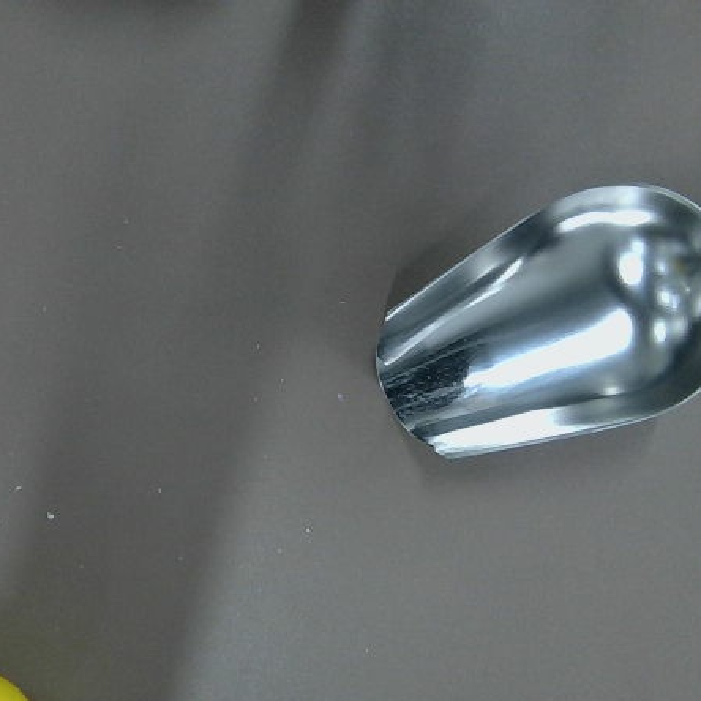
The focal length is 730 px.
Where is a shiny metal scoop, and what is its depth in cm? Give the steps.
Pixel: (567, 324)
Edges: (579, 193), (625, 425)
Size in pixels = sqrt((625 - 579)^2 + (425 - 193)^2) = 237 px
True size: about 10.1 cm
Depth = focal length * true size / size in pixels = 730 * 10.1 / 237 = 31.1 cm
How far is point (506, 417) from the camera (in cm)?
32.1
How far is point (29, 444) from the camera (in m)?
0.333
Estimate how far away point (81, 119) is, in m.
0.332
